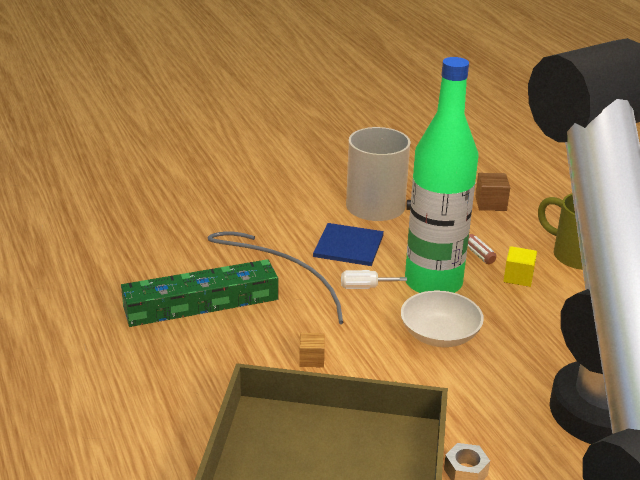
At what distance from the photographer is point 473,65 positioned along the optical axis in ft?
6.185

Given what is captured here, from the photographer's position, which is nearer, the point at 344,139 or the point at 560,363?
the point at 560,363

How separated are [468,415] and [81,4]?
1.460m

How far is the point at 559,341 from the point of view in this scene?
1.164m

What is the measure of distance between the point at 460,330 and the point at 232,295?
0.281m

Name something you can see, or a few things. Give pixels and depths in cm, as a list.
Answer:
- bottle (443, 190): 115.5 cm
- bowl (441, 318): 119.1 cm

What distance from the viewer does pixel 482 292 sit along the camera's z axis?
1246 mm

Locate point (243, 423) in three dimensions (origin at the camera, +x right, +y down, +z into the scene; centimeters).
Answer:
(-8.1, 19.4, 103.0)

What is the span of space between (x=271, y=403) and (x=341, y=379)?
8.5cm

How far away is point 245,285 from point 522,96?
2.621 feet

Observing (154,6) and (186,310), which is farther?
(154,6)

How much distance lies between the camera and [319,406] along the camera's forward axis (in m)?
1.055

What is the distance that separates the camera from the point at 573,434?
102.2 cm

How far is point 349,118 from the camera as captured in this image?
1.673 m

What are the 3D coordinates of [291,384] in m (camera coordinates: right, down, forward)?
(-0.031, 0.155, 1.047)

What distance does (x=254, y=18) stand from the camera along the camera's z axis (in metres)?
2.081

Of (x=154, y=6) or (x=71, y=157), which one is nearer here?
(x=71, y=157)

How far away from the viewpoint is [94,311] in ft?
3.922
